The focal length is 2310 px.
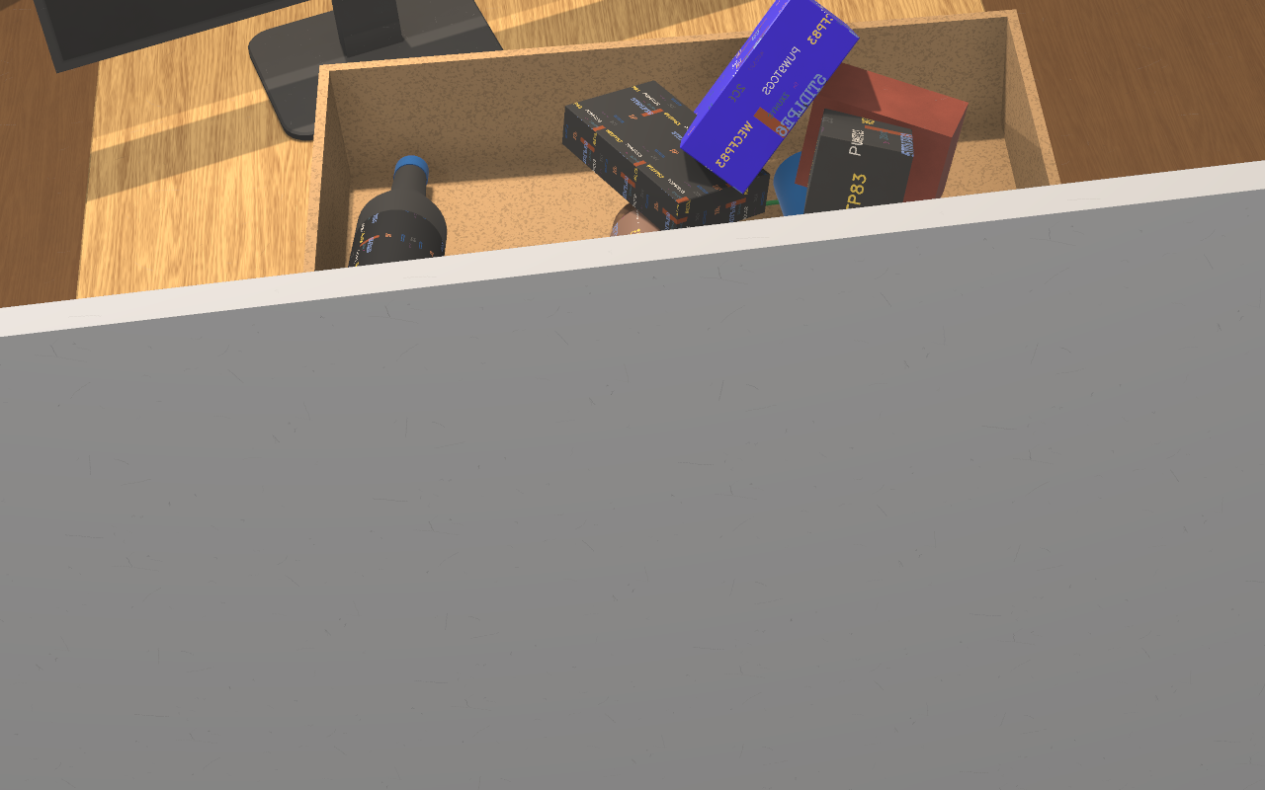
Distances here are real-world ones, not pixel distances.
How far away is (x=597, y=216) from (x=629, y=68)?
0.13m

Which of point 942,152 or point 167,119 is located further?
point 167,119

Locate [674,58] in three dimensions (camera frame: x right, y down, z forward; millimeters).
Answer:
(36, -290, 1987)

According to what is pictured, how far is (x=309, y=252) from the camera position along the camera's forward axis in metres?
1.82

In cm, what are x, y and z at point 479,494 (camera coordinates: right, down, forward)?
(-8.0, 5.2, 120.9)

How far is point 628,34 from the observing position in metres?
2.18

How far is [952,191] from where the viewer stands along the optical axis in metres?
2.00

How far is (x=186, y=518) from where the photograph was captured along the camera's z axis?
1200 mm

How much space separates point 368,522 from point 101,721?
22.7 cm

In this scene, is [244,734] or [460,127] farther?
[460,127]

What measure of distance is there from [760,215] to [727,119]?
0.661 feet

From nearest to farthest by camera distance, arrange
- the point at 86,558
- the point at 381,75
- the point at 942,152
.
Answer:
the point at 86,558 → the point at 942,152 → the point at 381,75

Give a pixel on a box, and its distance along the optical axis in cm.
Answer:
(654, 159), 184.4 cm

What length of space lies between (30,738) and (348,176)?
83.1cm

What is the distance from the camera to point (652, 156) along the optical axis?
1848mm

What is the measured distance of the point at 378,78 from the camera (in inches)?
78.31

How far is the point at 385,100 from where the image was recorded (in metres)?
2.01

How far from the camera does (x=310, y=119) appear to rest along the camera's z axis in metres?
2.11
